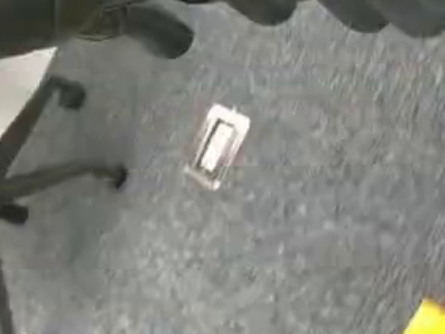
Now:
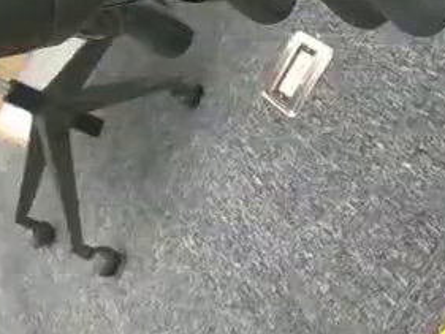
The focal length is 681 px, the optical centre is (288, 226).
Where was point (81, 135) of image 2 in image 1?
[6, 225]
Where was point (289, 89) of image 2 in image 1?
[210, 162]
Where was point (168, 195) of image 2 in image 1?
[99, 278]
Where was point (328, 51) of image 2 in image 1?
[246, 122]
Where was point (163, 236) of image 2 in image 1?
[98, 319]
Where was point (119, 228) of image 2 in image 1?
[52, 316]
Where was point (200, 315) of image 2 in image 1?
out of view
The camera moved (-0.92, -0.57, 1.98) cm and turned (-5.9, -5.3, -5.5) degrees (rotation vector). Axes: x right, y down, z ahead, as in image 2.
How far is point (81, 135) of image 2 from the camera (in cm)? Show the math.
In image 1: (6, 225)
Lens distortion: small
Without the rotation = (6, 225) rotated by (5.9, 5.3, 5.5) degrees = (80, 132)
Parallax in y = 132 − 135 = -3 px, too small to triangulate
Depth ≈ 160.0 cm
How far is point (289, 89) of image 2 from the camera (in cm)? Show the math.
In image 1: (210, 162)
Lens distortion: small
Without the rotation = (210, 162) rotated by (5.9, 5.3, 5.5) degrees = (283, 87)
Parallax in x = 283 − 289 = -6 px, too small to triangulate
Depth ≈ 105.8 cm
